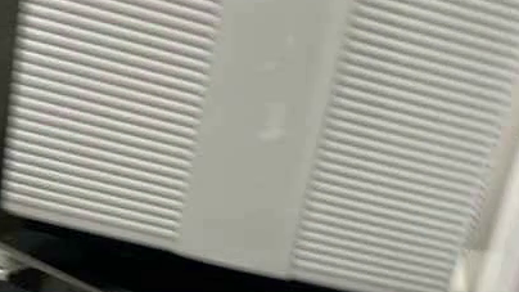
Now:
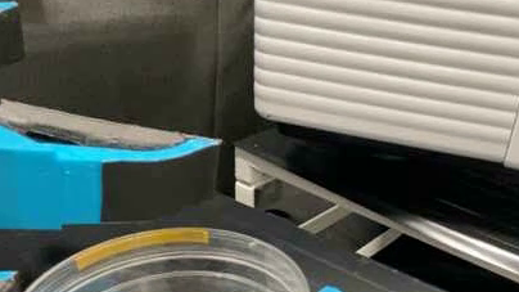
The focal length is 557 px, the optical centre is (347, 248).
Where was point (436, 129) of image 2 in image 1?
[130, 229]
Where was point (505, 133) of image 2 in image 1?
[173, 234]
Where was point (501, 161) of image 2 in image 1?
[173, 252]
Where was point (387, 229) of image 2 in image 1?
out of view
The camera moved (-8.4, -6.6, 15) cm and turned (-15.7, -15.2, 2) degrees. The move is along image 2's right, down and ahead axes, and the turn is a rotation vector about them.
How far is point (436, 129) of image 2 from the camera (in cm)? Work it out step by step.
Match in image 1: (130, 229)
Lens distortion: small
Without the rotation = (130, 229) rotated by (15.7, 15.2, -2) degrees = (279, 81)
Parallax in x = 279 − 436 = -157 px
Pixels from centre = 279 − 347 = -68 px
Depth = (focal length × move right − pixels from centre × move ahead) / parallax = (557 × (-8.4) − (-68) × 15) / (-157) = (-4678.8 − (-1020)) / (-157) = -3658.8 / (-157) = 23.3 cm
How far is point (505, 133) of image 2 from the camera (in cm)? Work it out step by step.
Match in image 1: (173, 234)
Lens distortion: small
Without the rotation = (173, 234) rotated by (15.7, 15.2, -2) degrees = (320, 83)
Parallax in x = 320 − 505 = -185 px
Pixels from centre = 320 − 347 = -27 px
Depth = (focal length × move right − pixels from centre × move ahead) / parallax = (557 × (-8.4) − (-27) × 15) / (-185) = (-4678.8 − (-405)) / (-185) = -4273.8 / (-185) = 23.1 cm
